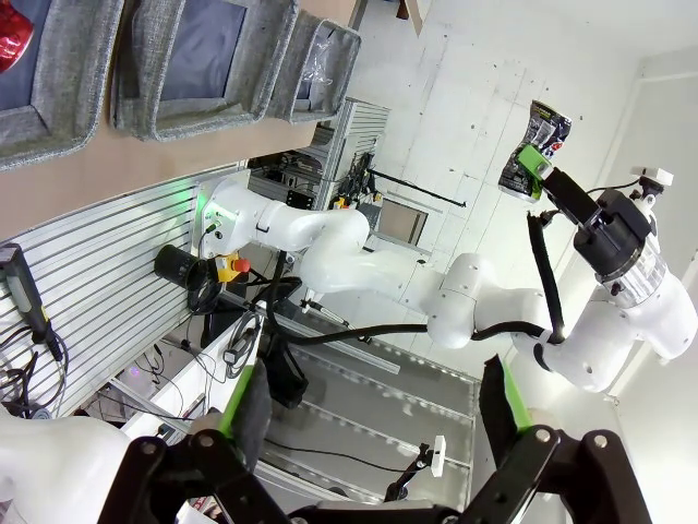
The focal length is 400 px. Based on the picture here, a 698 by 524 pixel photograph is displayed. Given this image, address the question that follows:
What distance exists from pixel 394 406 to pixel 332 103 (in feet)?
10.342

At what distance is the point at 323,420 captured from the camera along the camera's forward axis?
3164 mm

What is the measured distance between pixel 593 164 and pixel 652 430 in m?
2.500

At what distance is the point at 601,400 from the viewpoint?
1.919 meters

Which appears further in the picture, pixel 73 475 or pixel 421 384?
pixel 421 384

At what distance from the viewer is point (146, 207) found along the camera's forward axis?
73.2 cm

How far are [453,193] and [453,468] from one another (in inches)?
97.46

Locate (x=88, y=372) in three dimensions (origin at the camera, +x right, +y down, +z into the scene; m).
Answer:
(-0.569, 0.224, 0.698)

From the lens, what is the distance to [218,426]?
9.8 cm

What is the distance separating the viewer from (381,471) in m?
2.850

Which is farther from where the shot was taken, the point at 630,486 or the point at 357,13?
the point at 357,13

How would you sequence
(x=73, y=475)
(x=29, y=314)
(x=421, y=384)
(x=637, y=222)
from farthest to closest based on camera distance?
1. (x=421, y=384)
2. (x=29, y=314)
3. (x=637, y=222)
4. (x=73, y=475)

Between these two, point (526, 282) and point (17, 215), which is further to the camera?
point (526, 282)

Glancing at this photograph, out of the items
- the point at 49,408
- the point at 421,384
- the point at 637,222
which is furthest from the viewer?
the point at 421,384

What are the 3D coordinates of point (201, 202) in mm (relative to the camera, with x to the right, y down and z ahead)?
(-371, -162, 910)

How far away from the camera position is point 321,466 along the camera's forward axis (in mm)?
2765

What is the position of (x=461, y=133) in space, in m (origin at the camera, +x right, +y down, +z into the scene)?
(0.995, -1.231, 3.379)

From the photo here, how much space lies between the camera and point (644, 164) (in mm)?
2323

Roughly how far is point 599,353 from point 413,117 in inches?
133.42

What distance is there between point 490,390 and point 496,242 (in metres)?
3.676

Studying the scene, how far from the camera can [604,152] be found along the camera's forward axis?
2967mm

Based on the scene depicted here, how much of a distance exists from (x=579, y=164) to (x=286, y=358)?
10.058ft

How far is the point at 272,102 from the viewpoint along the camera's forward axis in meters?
0.693
